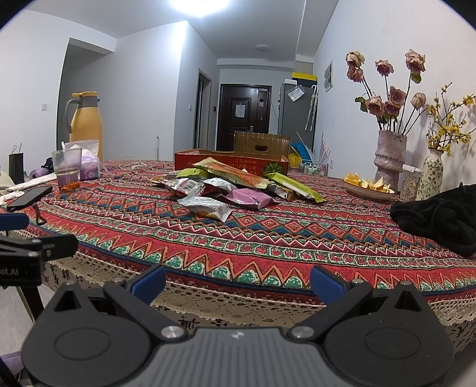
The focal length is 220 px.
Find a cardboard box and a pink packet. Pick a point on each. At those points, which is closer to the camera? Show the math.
Cardboard box: pixel (256, 164), depth: about 58.5 cm
Pink packet: pixel (253, 199), depth: about 38.6 cm
Depths: 38.6 < 58.5
Answer: pink packet
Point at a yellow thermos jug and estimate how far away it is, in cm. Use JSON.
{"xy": [86, 123], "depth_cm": 59.0}
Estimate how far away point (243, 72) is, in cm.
423.4
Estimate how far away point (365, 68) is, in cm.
104.4
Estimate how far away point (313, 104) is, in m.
2.817
